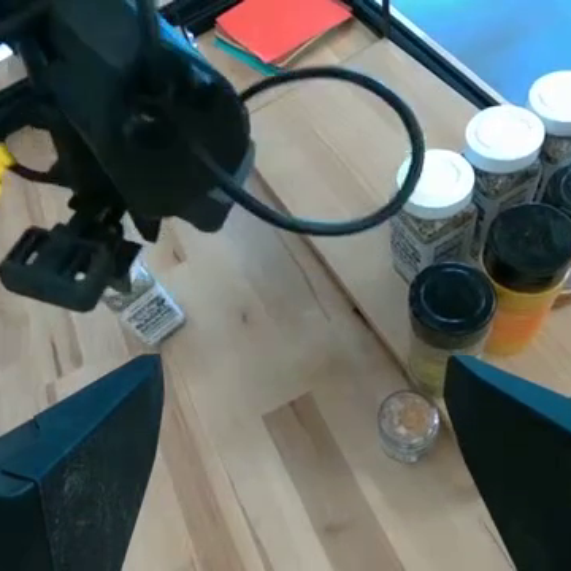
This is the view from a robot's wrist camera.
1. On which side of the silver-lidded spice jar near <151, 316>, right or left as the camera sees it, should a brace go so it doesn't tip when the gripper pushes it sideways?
left
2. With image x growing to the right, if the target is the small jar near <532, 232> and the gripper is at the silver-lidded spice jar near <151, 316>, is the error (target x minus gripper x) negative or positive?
positive
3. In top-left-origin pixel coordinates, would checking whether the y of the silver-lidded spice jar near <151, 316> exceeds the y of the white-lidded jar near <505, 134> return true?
yes
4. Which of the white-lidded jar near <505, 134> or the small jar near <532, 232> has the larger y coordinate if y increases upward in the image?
the white-lidded jar
